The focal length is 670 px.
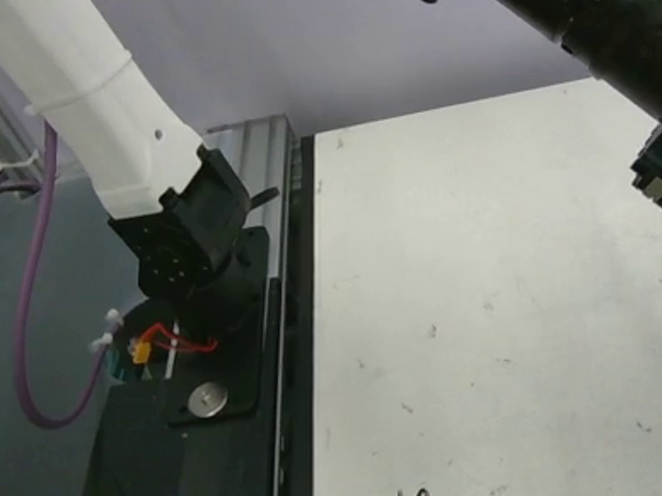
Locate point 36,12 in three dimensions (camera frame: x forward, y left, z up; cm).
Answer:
(37.0, 15.4, 12.4)

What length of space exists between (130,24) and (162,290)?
0.34 m

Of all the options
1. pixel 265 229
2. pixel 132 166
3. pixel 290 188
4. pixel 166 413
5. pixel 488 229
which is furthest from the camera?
pixel 290 188

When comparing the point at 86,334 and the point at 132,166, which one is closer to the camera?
the point at 132,166

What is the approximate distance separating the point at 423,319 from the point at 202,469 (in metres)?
0.19

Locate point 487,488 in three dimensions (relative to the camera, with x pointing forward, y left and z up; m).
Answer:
(0.400, -0.095, -0.147)

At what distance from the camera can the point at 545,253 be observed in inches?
20.63

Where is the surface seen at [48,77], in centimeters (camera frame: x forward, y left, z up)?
(39.1, 15.7, 9.5)

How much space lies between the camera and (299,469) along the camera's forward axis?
1.466ft

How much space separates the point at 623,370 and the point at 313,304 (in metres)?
0.24

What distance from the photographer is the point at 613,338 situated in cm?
45.1

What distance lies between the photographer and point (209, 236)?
45.7cm

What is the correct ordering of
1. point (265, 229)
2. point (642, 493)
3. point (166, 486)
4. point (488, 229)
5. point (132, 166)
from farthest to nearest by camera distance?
1. point (265, 229)
2. point (488, 229)
3. point (166, 486)
4. point (132, 166)
5. point (642, 493)

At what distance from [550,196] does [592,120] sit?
120 mm

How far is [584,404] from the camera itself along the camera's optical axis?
421 mm

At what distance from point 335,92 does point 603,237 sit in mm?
349

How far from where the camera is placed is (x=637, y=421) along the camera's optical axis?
1.320 feet

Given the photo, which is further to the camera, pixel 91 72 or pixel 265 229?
pixel 265 229

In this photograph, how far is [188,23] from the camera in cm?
69.0

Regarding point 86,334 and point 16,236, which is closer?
point 86,334

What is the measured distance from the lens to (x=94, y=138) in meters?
0.41

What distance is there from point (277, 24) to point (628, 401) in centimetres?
49.2

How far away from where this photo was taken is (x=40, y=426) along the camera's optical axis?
532mm
